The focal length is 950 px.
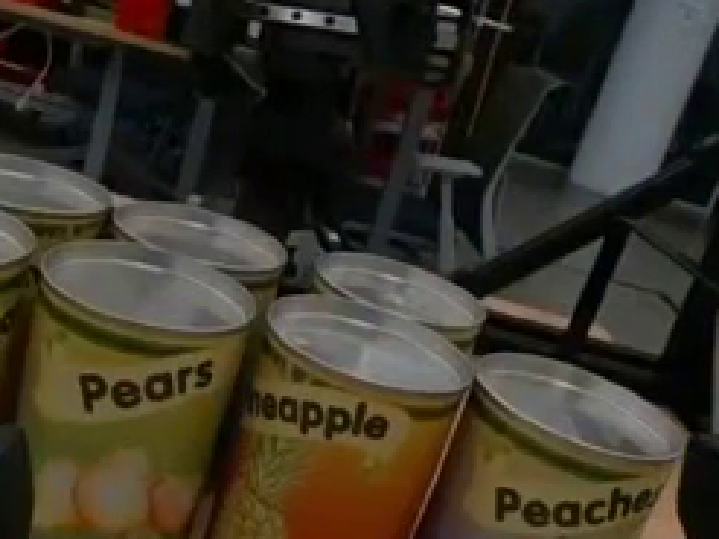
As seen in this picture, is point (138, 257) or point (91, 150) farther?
point (91, 150)

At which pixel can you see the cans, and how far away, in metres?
(117, 444), 0.259 metres

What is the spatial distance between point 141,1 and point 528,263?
2417 millimetres

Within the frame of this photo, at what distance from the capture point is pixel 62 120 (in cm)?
350.5

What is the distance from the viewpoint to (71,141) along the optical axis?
360.6 centimetres

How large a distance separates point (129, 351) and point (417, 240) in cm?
285.6

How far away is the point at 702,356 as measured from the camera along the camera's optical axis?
77.4 cm

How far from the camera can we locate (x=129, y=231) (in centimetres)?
33.3

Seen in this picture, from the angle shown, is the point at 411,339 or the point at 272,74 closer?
the point at 411,339

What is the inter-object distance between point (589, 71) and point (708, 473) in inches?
201.29

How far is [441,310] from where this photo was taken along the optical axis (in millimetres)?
370

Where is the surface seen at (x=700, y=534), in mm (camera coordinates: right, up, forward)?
(38, -30, 106)

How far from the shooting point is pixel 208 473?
30.1 centimetres

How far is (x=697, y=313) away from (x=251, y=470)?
579mm

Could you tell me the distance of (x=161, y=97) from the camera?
132.87 inches

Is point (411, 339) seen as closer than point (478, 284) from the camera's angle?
Yes

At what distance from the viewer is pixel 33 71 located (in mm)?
3495

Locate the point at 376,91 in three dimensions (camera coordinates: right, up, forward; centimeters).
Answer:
(0.9, 10.6, 57.6)
